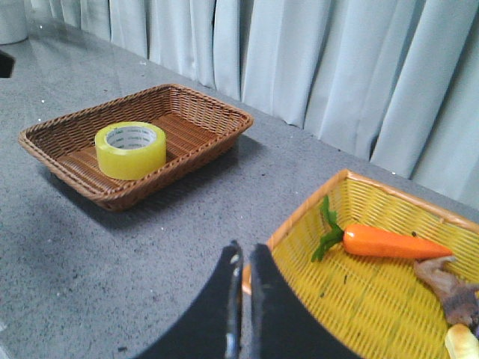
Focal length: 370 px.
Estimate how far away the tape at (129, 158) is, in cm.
56.3
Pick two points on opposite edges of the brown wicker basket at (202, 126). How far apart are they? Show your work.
Actual span ≈ 34.1 cm
Opposite edges: (55, 174), (248, 113)
Span in the image = √((248 - 55)² + (174 - 113)²) = 202 px
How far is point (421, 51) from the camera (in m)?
0.567
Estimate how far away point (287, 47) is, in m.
0.731
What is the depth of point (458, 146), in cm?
61.4
